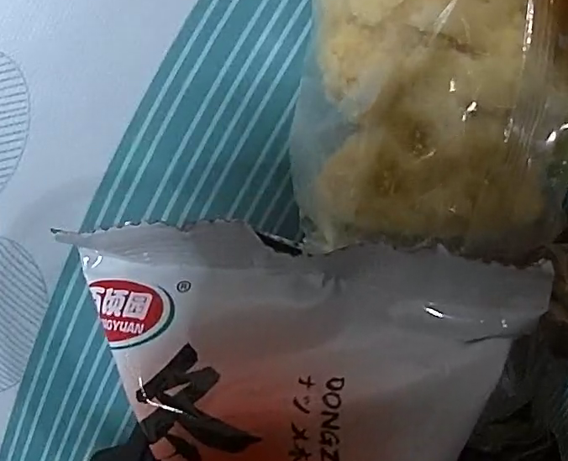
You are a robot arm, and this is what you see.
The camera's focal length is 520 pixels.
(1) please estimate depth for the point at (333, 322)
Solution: ~7.8 centimeters
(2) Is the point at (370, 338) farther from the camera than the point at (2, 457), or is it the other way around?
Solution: the point at (2, 457)
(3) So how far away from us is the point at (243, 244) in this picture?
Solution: ~7.9 centimeters
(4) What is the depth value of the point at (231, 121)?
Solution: ~10.4 centimeters
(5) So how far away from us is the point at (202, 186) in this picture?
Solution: ~10.6 centimeters
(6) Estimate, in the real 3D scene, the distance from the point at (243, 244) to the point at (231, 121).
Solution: ~3.5 centimeters
